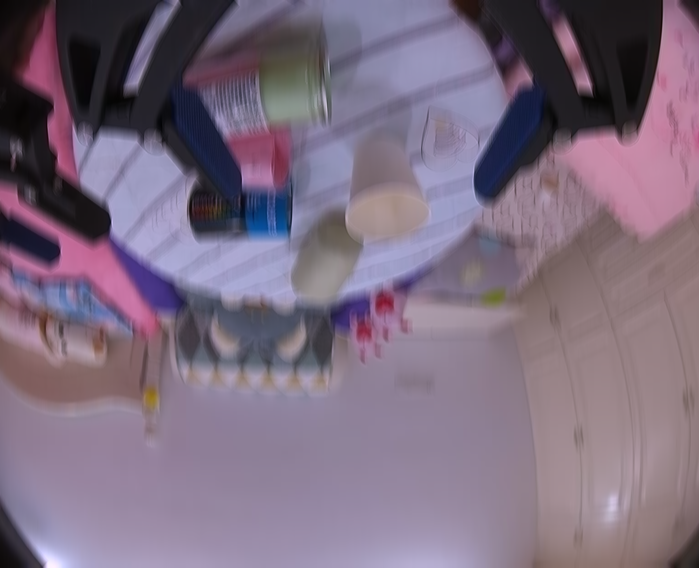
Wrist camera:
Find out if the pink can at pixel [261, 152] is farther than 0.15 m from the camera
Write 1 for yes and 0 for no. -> 1
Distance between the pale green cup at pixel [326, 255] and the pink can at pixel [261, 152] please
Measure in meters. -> 0.157 m
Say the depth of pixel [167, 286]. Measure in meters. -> 0.775 m
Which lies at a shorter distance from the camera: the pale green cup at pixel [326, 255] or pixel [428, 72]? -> pixel [428, 72]
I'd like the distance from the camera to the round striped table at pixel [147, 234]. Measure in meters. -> 0.335 m
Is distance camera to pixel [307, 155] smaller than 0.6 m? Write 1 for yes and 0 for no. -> 1
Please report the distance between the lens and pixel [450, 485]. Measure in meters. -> 1.176 m
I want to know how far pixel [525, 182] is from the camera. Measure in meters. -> 0.804 m
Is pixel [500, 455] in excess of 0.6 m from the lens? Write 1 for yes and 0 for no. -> 1
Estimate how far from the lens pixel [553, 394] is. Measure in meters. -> 1.391 m
